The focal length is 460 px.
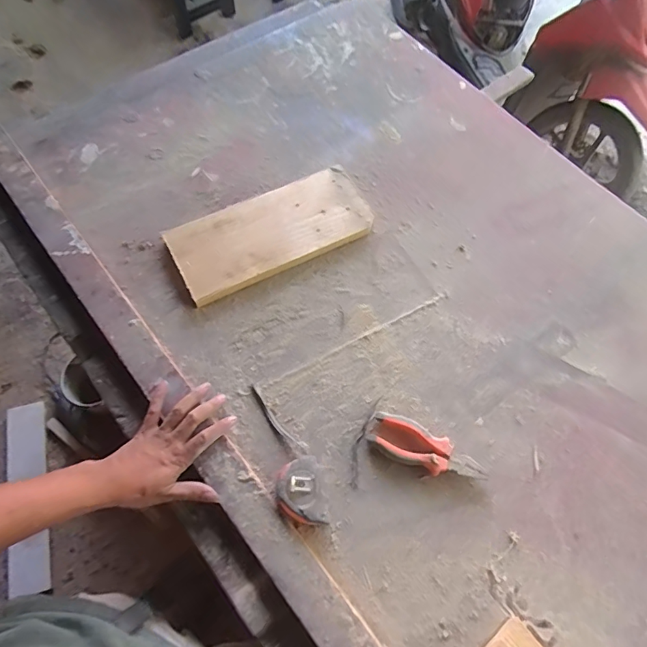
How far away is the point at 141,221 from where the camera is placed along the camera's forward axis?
2.520 feet

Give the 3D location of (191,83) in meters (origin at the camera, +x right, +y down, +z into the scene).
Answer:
(-0.255, -0.462, 0.891)

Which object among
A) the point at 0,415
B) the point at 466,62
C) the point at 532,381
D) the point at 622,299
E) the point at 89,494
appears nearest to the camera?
the point at 89,494

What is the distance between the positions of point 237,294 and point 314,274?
0.416 ft

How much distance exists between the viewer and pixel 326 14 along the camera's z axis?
1017mm

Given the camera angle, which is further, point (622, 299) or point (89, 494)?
point (622, 299)

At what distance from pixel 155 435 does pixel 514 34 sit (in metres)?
2.26

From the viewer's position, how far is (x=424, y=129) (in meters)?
0.89

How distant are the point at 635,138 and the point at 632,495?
1.57 m

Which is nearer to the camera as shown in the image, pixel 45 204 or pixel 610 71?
pixel 45 204

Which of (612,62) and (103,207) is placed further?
(612,62)

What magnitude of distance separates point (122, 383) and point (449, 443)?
0.47 metres

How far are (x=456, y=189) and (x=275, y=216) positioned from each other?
33.5 centimetres

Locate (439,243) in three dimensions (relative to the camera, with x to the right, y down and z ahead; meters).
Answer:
(0.193, -0.133, 0.772)

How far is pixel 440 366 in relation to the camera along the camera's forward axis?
68.1cm

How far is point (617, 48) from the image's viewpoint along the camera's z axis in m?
1.54

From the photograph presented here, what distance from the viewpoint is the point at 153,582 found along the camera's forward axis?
138.7cm

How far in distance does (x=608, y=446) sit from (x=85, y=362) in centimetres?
76.0

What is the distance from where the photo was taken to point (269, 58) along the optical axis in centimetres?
94.8

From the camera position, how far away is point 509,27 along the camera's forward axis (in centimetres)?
198.6

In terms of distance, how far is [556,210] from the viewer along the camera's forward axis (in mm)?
824

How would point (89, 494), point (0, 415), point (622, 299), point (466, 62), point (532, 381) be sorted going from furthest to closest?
point (466, 62) > point (0, 415) > point (622, 299) > point (532, 381) > point (89, 494)

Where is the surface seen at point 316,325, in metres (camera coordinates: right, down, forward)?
(-0.010, 0.002, 0.703)
